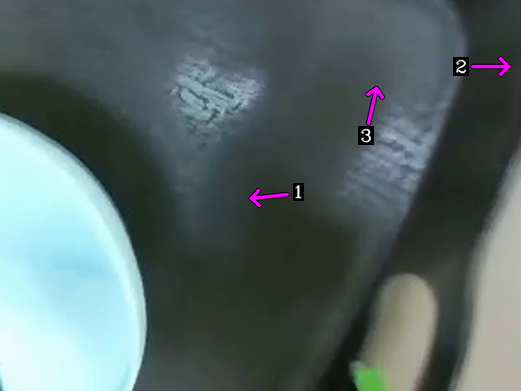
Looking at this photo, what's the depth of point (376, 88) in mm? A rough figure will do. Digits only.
177
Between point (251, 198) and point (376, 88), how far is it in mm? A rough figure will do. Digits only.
51
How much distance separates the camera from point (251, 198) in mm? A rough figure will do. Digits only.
192
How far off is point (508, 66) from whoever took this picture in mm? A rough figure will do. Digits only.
169
